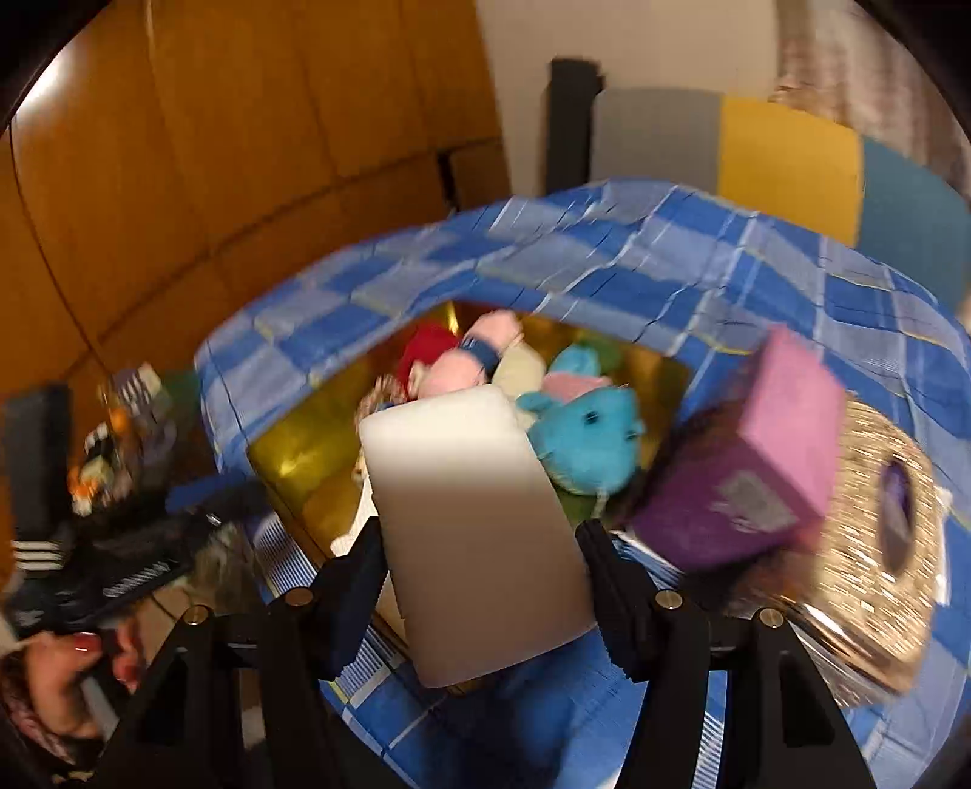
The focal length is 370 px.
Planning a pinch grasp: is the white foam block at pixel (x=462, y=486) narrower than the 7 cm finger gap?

yes

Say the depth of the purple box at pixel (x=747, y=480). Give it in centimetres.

12.3 cm

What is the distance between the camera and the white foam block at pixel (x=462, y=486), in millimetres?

118 mm

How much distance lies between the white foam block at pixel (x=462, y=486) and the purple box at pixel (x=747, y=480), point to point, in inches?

4.5 in

